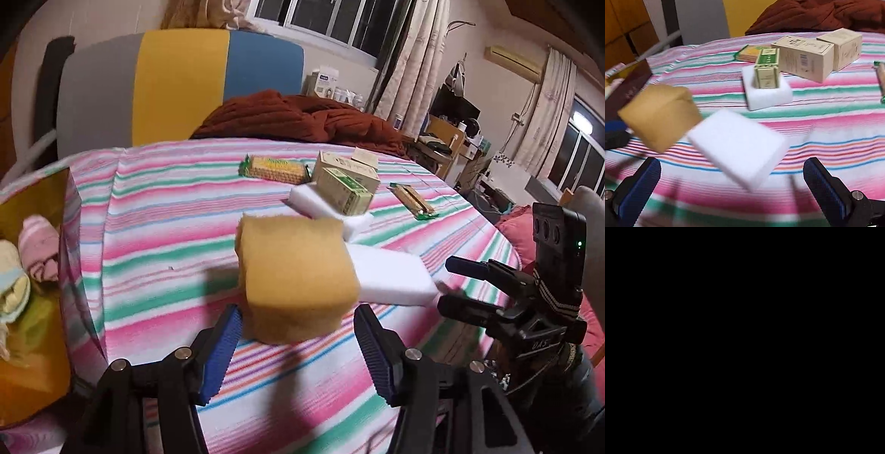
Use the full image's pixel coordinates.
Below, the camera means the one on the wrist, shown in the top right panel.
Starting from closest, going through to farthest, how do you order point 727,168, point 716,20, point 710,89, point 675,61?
point 727,168 < point 710,89 < point 675,61 < point 716,20

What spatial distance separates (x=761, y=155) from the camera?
0.14 meters

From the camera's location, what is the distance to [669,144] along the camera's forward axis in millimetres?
189

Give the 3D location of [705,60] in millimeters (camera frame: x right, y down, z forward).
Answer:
(-93, -126, 390)

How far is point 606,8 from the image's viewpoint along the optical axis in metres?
0.80

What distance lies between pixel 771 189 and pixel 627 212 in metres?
0.11

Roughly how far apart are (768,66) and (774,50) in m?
0.05

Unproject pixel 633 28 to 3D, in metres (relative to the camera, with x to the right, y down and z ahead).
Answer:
(-0.941, -0.724, 1.103)

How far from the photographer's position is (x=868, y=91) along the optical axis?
0.659ft

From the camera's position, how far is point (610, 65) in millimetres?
938

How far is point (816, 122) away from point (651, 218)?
0.660 ft

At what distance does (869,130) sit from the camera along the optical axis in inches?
6.07

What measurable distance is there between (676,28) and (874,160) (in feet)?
4.46

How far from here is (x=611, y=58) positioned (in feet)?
3.09

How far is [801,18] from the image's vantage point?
38.7 centimetres

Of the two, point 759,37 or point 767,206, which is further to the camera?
point 759,37

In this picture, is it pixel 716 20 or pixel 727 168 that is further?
pixel 716 20
